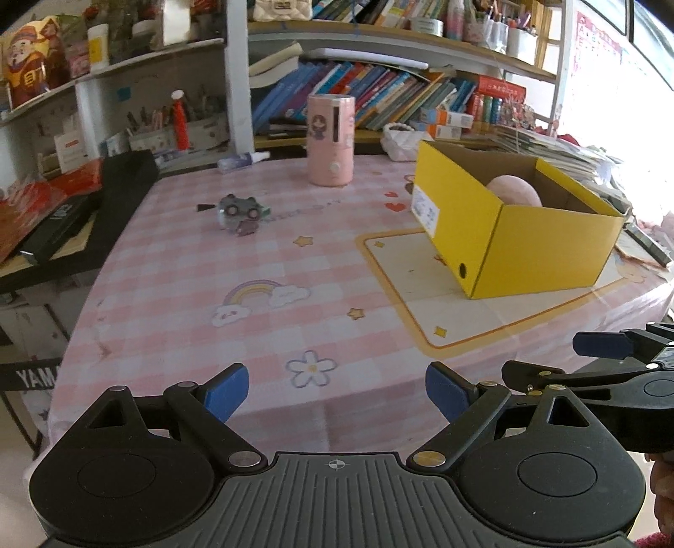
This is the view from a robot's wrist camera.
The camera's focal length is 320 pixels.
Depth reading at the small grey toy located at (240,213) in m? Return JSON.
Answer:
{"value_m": 0.387}
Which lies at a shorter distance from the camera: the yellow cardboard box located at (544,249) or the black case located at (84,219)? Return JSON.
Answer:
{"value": "yellow cardboard box"}
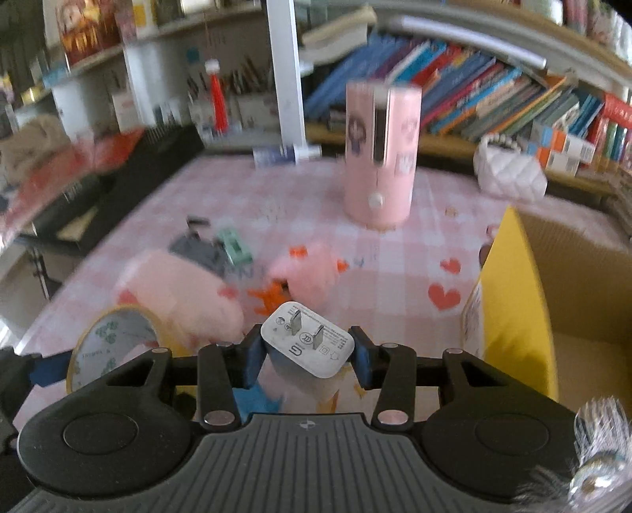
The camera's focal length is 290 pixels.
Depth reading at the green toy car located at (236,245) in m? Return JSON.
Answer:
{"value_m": 0.314}
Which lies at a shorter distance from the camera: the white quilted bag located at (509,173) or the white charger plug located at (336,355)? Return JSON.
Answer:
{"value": "white charger plug"}
